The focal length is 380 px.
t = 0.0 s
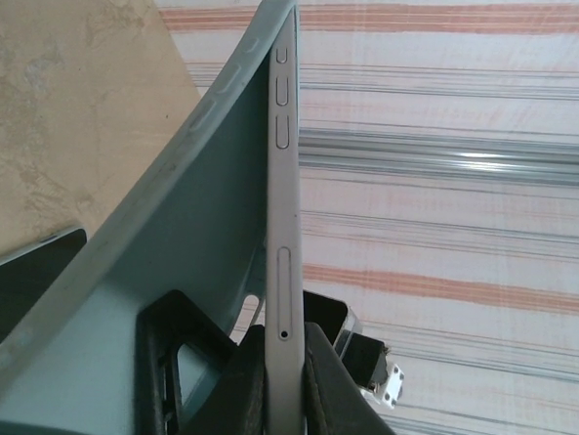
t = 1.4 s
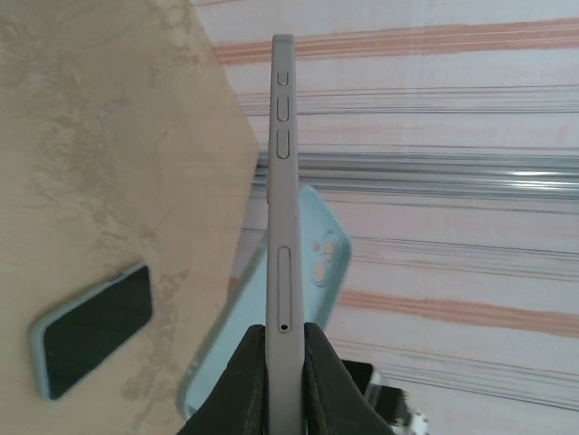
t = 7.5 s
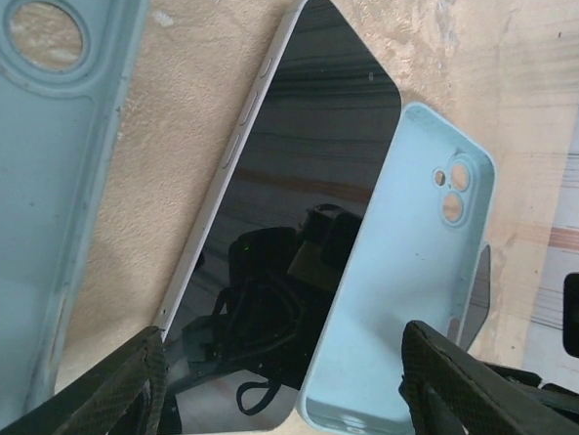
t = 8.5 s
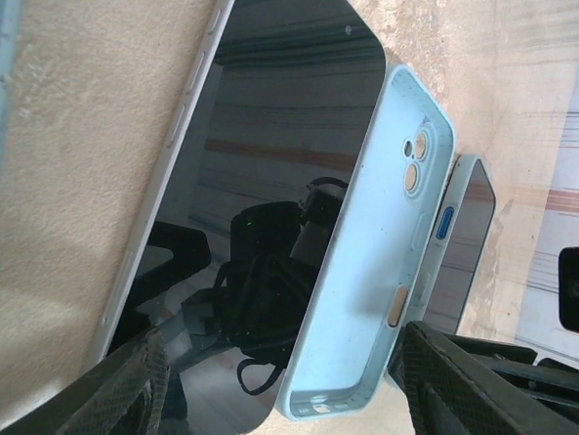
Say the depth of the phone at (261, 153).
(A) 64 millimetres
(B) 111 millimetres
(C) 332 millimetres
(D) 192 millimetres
(B)

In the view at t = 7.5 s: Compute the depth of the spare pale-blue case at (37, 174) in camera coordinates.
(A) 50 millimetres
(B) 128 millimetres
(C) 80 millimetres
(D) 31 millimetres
(C)

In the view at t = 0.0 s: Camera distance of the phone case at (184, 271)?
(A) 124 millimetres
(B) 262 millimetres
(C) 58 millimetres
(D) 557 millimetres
(A)

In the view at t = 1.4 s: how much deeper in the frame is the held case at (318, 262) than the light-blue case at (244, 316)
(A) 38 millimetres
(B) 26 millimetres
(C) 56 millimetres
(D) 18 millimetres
(C)

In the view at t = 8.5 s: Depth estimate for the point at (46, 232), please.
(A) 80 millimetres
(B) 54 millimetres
(A)

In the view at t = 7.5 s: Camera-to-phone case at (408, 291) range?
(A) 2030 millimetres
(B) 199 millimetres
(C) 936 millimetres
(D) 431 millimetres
(B)

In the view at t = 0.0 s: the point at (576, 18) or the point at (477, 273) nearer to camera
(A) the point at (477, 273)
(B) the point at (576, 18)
(B)

